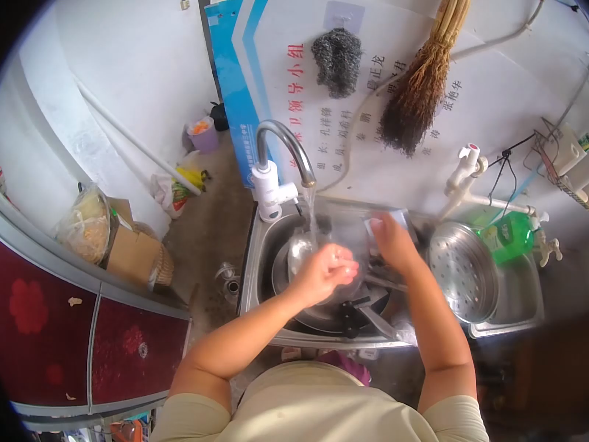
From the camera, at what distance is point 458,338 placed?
0.246m

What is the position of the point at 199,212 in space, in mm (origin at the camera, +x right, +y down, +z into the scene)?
(-716, -70, 1612)

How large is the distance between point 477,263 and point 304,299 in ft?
1.821

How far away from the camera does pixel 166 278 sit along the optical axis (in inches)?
49.76

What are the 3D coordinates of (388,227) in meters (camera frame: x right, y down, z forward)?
(0.164, 0.010, 0.374)

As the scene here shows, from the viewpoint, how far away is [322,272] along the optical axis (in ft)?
1.075

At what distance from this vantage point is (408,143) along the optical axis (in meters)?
0.340

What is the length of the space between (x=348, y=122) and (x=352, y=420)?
0.480 m

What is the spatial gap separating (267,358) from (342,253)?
1.070 meters

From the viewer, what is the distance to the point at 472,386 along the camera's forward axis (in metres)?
0.191

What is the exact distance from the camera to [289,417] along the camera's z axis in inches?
6.99

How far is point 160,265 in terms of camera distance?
3.766 ft

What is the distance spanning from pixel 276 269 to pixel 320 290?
29.2 centimetres

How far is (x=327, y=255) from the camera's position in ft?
1.122

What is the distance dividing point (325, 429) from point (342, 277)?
0.232 m

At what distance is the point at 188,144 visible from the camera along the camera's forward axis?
1858 mm

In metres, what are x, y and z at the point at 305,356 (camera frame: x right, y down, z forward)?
(0.048, 0.753, 1.107)

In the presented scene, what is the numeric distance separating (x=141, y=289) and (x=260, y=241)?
2.549ft
